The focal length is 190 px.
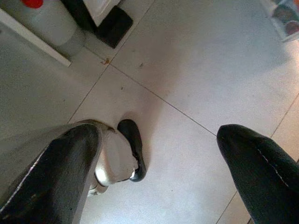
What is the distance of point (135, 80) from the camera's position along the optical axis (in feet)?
1.937

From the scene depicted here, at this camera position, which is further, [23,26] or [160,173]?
[160,173]

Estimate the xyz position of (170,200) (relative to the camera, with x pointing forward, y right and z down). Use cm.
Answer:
(58.0, 6.5, 27.6)

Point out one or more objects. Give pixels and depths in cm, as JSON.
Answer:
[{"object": "floor", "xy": [187, 70], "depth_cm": 58.8}]

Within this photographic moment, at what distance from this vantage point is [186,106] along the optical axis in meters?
0.588

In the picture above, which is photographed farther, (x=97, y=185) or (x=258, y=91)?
(x=258, y=91)

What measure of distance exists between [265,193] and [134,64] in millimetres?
557

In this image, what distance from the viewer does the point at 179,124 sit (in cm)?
58.8

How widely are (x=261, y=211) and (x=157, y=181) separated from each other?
1.781ft

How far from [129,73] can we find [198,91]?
0.224m

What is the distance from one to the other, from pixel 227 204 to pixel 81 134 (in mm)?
625

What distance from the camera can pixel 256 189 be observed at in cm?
7.2

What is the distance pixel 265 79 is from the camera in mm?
585

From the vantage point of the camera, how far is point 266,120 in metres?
0.583

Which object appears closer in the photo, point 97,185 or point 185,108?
point 97,185

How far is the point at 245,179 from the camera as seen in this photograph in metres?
0.079

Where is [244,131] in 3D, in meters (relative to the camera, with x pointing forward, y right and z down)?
(0.083, 0.042, 0.009)

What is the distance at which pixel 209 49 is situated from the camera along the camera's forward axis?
1.924 feet
